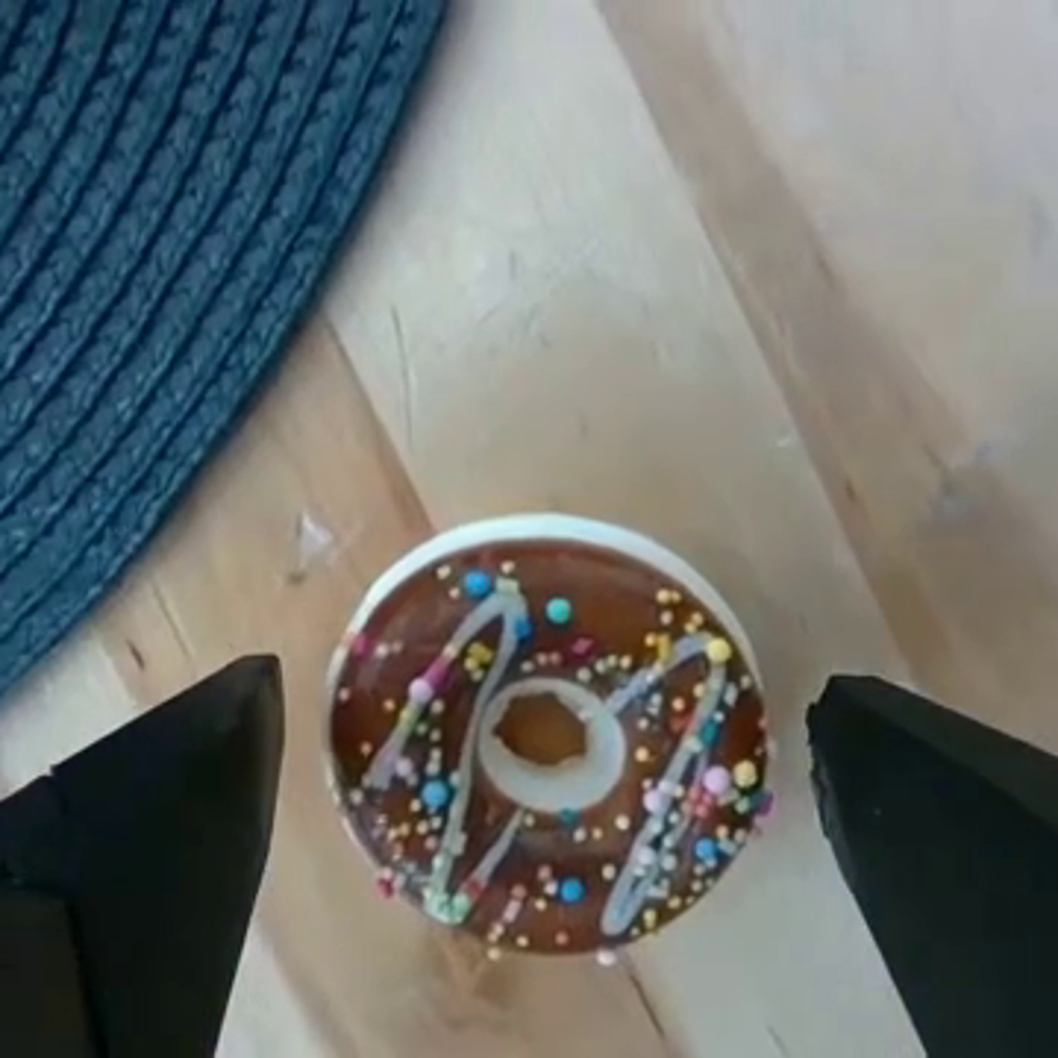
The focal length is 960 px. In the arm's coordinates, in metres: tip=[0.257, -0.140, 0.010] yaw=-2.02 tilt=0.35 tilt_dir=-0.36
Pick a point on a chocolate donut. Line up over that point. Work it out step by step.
Chocolate donut: at (551, 718)
Going straight down, the gripper lands at: (557, 704)
Error right in the image ~ -0.001 m
Error up in the image ~ 0.000 m
Image right, in the arm's axes = (cos(yaw), sin(yaw)) = (cos(-2.02), sin(-2.02)) = (-0.434, -0.901)
Image up, in the arm's axes = (-sin(yaw), cos(yaw)) = (0.901, -0.434)
Move = error right * image right + error up * image up = -0.001 * (-0.434, -0.901) + 0.000 * (0.901, -0.434) = (0.000, 0.001) m
Target = tip + move = (0.257, -0.140) + (0.000, 0.001) = (0.257, -0.139) m
Length of the move = sqrt(0.000**2 + 0.001**2) = 0.001 m
Lined up already (within 0.02 m)? 0.001 < 0.02, so yes
